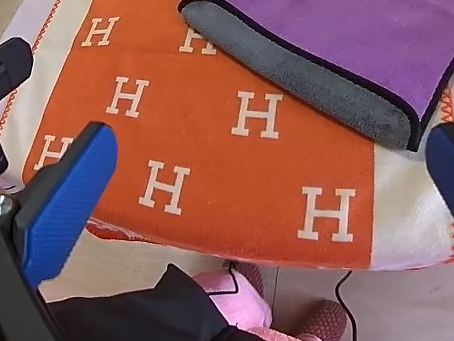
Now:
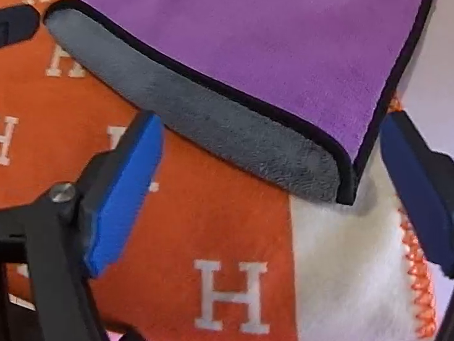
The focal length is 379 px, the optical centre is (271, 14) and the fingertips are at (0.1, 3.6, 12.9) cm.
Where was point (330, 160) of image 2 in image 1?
[405, 119]
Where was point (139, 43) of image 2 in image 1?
[268, 33]
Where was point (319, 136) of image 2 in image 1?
[399, 103]
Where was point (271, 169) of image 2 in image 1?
[366, 124]
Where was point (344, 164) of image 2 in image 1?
[415, 122]
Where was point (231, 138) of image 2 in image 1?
[340, 102]
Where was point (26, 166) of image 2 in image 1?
[158, 118]
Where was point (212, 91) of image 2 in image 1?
[326, 70]
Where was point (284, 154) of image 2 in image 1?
[375, 114]
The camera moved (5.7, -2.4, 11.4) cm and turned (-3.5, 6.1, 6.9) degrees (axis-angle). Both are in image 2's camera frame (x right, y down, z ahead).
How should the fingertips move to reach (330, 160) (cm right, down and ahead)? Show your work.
Same point in image 1: (405, 119)
Lens distortion: noticeable, but triangulation still works here
Corrected for the turn = (405, 119) rotated by (3.5, -6.1, -6.9) degrees = (369, 78)
Shift in y = 78 - 160 = -82 px
Pixels from centre = 78 - 14 = 64 px
Depth = (focal length * move down - pixels from centre * move ahead) / shift = (379 * (-2.4) - 64 * 11.4) / (-82) = (-909.6 - 729.6) / (-82) = -1639.2 / (-82) = 20.0 cm
Right of the camera ≈ 3.3 cm
Down from the camera ≈ 8.2 cm
From the fingertips = (right, down, depth) - fingertips = (3.3, 8.2, 20.0) - (0.1, 3.6, 12.9) = (3.2, 4.6, 7.1) cm
Between the fingers? no
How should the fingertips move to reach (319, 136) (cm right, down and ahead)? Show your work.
Same point in image 1: (399, 103)
Lens distortion: noticeable, but triangulation still works here
Corrected for the turn = (399, 103) rotated by (3.5, -6.1, -6.9) degrees = (362, 64)
Shift in y = 64 - 136 = -72 px
Pixels from centre = 64 - 14 = 50 px
Depth = (focal length * move down - pixels from centre * move ahead) / shift = (379 * (-2.4) - 50 * 11.4) / (-72) = (-909.6 - 570) / (-72) = -1479.6 / (-72) = 20.5 cm
Right of the camera ≈ 2.7 cm
Down from the camera ≈ 6.9 cm
From the fingertips = (right, down, depth) - fingertips = (2.7, 6.9, 20.5) - (0.1, 3.6, 12.9) = (2.6, 3.3, 7.6) cm
Between the fingers? no
